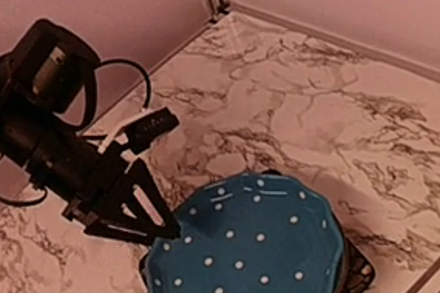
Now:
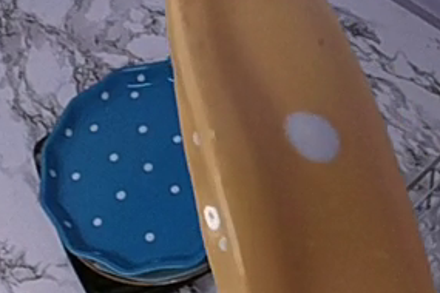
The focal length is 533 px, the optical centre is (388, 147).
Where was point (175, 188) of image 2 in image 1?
[264, 279]
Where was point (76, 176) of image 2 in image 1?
[178, 282]
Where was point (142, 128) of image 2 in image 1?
[229, 233]
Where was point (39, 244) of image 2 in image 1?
out of view
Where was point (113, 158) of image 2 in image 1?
[208, 261]
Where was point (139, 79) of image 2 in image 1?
[220, 192]
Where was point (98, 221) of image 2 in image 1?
out of view
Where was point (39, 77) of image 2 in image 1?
hidden
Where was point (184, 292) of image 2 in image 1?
out of view
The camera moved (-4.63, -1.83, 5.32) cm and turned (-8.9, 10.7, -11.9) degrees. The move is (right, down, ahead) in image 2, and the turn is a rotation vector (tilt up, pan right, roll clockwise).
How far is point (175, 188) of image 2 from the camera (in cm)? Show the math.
In image 1: (264, 279)
Lens distortion: too large to triangulate
Depth ~ 40.0 cm
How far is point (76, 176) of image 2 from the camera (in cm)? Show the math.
In image 1: (178, 282)
Lens distortion: too large to triangulate
Depth ~ 38.8 cm
